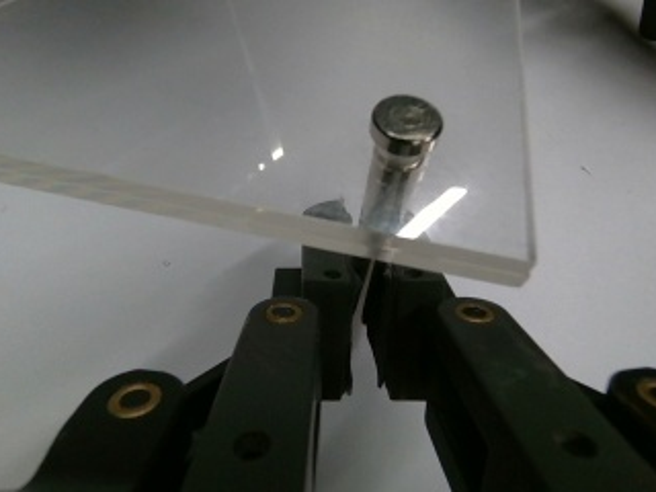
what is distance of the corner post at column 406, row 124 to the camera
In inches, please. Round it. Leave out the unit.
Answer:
3
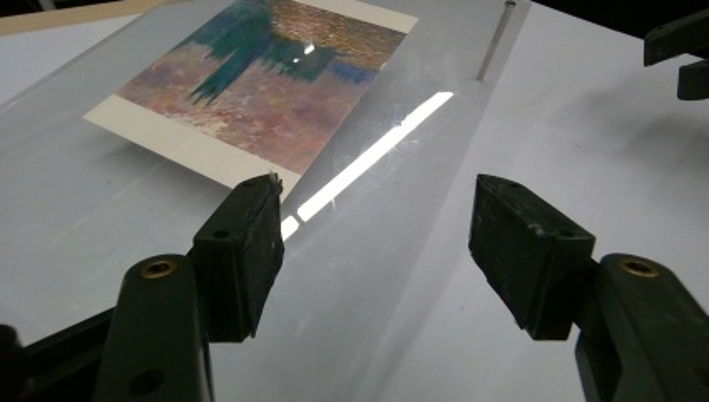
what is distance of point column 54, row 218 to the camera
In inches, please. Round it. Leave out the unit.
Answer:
7
